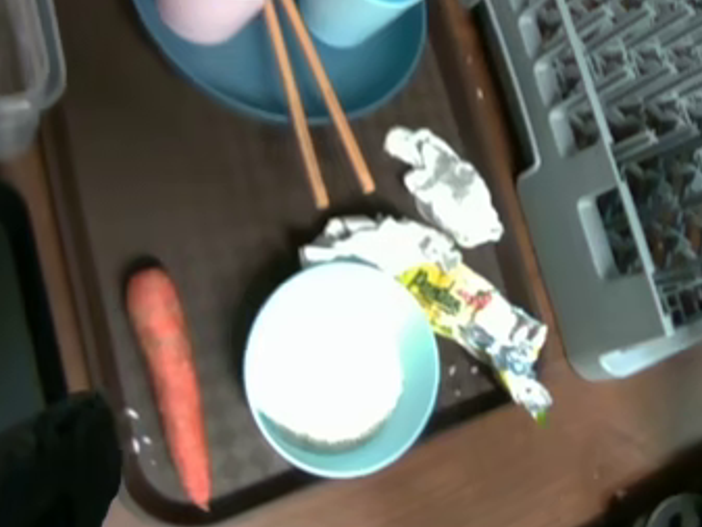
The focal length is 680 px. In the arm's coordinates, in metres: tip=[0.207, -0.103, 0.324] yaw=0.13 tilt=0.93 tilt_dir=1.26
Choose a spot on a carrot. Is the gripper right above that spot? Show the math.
Carrot: pixel (165, 375)
Going straight down, the gripper lands at: (125, 435)
Offset right in the picture ≈ 0.013 m
Offset up in the picture ≈ 0.031 m
Picture right, in the arm's axes = (cos(yaw), sin(yaw)) = (cos(0.13), sin(0.13)) = (0.992, 0.130)
Picture up, in the arm's axes = (-sin(yaw), cos(yaw)) = (-0.130, 0.992)
Move = offset right × picture right + offset up × picture up = 0.013 × (0.992, 0.130) + 0.031 × (-0.130, 0.992) = (0.009, 0.032) m
Goal = tip + move = (0.207, -0.103) + (0.009, 0.032) = (0.216, -0.071) m
Length of the move = √(0.009² + 0.032²) = 0.033 m
Lined up (within 0.02 m)? 0.033 ≥ 0.02, so no
